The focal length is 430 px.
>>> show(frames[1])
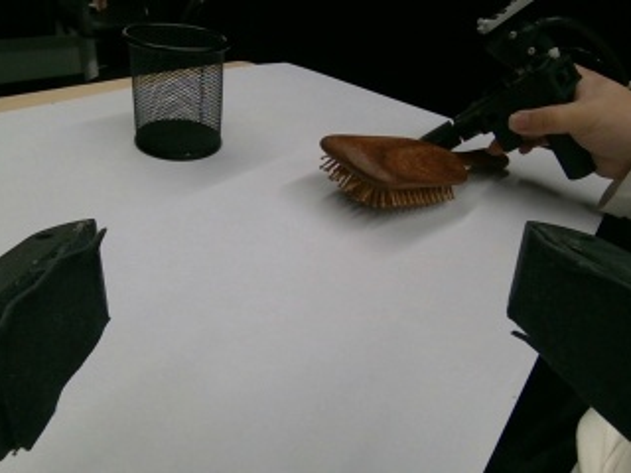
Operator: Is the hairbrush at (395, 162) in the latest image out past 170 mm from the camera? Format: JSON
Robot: {"estimate": true}
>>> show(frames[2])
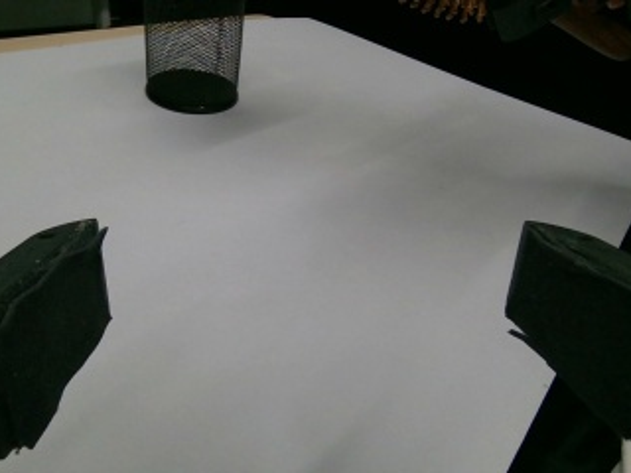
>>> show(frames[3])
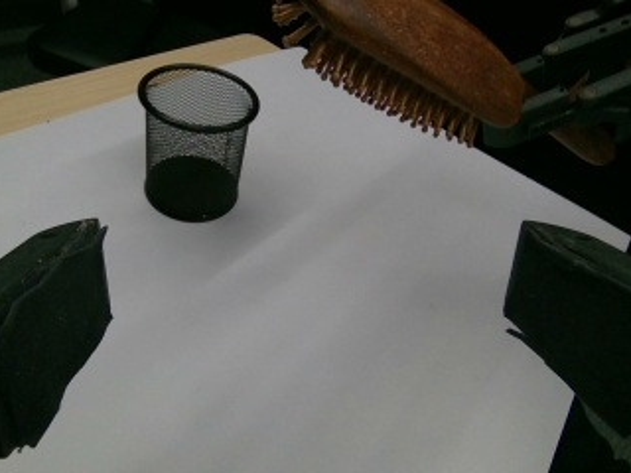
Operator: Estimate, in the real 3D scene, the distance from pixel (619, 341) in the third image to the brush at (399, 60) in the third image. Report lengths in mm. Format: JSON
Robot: {"estimate_mm": 141}
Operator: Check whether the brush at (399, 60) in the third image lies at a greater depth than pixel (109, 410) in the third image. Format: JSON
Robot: {"estimate": false}
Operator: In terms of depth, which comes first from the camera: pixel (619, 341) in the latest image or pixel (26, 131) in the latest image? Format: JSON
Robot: {"estimate": "pixel (619, 341) in the latest image"}
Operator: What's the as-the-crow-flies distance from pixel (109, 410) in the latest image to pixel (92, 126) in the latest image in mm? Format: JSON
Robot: {"estimate_mm": 286}
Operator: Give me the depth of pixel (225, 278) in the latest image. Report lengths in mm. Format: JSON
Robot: {"estimate_mm": 330}
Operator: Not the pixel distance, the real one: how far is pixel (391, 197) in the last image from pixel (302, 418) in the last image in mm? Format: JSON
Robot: {"estimate_mm": 255}
